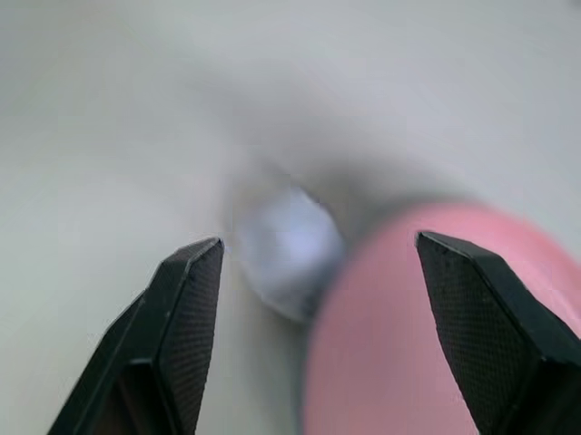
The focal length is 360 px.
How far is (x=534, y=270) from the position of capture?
0.716 feet

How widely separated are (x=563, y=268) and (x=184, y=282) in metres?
0.241

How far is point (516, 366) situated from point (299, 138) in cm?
17.6

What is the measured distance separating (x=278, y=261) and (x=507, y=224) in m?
0.137

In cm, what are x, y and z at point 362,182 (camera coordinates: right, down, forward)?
(4.6, -1.9, 21.9)

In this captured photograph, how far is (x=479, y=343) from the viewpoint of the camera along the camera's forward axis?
0.070m

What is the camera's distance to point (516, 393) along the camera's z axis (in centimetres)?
6.0

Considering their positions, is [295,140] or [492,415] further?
[295,140]

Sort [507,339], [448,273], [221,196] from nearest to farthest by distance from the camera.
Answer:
[507,339], [448,273], [221,196]

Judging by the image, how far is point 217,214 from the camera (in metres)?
0.189

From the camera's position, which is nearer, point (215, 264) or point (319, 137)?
point (215, 264)

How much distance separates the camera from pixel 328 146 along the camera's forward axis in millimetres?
221

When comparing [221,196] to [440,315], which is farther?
[221,196]

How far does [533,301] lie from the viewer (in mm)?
65

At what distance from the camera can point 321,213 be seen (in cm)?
18.9

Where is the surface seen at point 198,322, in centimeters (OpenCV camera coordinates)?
(-1.9, 2.3, 7.7)

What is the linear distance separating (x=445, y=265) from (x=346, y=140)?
152 millimetres

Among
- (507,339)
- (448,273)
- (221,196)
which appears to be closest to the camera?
(507,339)

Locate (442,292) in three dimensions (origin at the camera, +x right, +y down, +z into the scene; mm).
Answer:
(38, 19, 87)

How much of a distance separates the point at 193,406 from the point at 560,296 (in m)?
0.241

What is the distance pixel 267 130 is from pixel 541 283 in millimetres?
194

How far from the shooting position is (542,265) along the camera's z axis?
21.8 cm

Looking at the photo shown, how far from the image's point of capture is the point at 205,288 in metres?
0.085
